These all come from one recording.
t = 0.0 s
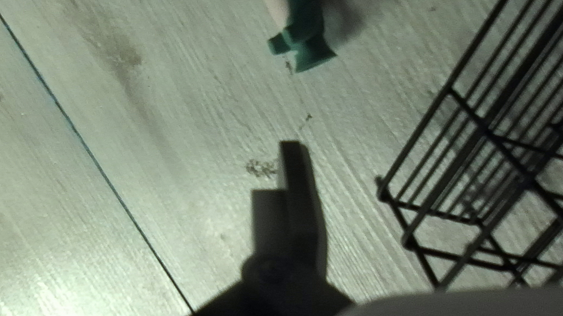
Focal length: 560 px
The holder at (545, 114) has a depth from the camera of twenty-five centimetres.
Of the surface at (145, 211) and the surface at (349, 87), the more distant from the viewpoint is the surface at (145, 211).
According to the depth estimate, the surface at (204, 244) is thirty-four centimetres from the camera.
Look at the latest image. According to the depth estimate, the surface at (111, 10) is thirty-one centimetres from the camera.
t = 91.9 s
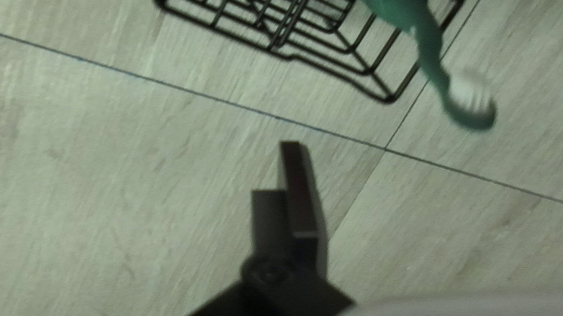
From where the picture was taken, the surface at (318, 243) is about eleven centimetres away.
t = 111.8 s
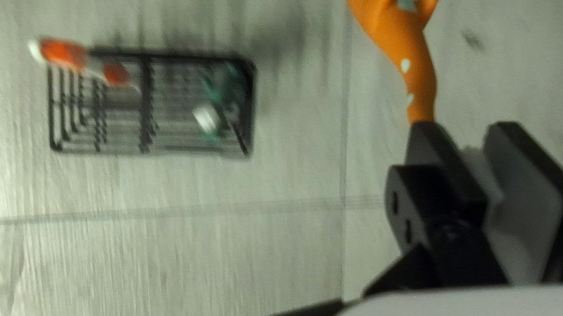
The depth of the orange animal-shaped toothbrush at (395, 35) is eighteen centimetres.
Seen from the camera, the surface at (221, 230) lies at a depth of forty-six centimetres.
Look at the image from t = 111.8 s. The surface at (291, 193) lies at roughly forty-six centimetres from the camera.
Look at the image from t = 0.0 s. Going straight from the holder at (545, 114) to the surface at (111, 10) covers twenty-two centimetres.
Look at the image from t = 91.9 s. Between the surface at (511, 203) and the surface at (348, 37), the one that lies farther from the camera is the surface at (511, 203).
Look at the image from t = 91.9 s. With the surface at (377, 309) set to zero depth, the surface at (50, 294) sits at thirty-four centimetres.
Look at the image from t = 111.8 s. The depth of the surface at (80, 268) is forty-five centimetres.
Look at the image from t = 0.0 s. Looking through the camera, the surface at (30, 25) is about thirty-three centimetres away.
